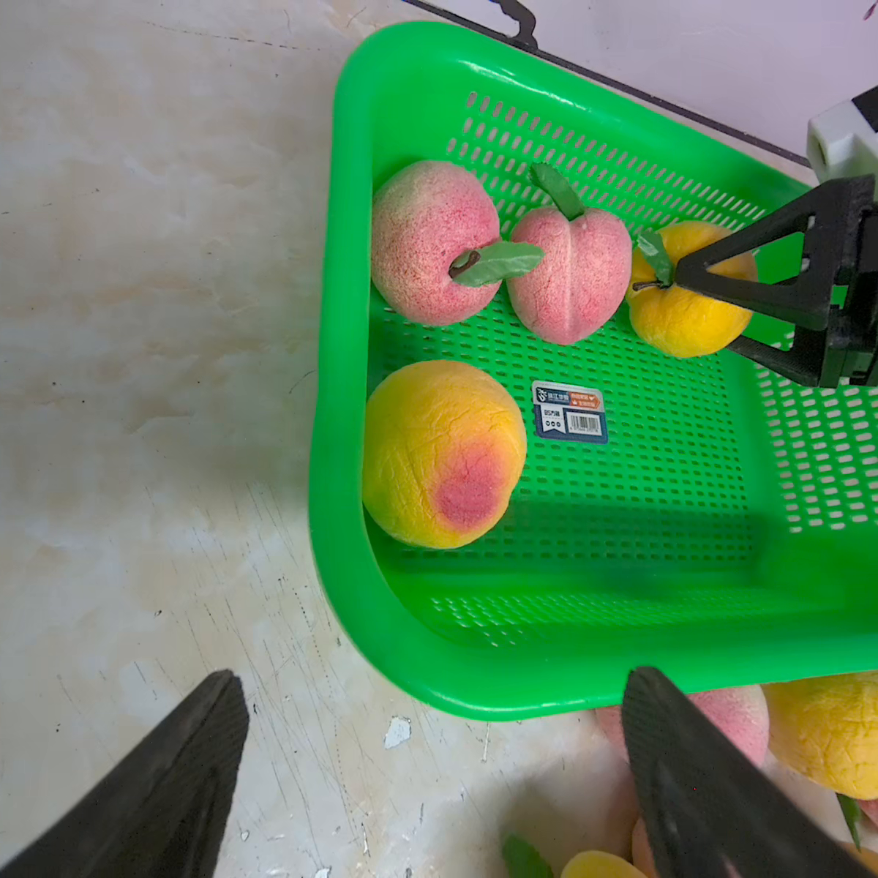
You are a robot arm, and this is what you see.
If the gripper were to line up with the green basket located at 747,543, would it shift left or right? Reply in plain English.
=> Right for the green basket.
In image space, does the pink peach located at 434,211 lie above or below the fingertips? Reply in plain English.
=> In the image, the pink peach located at 434,211 is above the fingertips.
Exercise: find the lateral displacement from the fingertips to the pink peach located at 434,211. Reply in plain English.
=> Should be 0.4 cm right.
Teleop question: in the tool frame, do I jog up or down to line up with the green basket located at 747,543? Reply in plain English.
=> You'd move down.
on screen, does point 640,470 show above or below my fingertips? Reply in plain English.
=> In the image, point 640,470 is above the fingertips.
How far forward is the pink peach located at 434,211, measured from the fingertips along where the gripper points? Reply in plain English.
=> The pink peach located at 434,211: 17.0 cm.
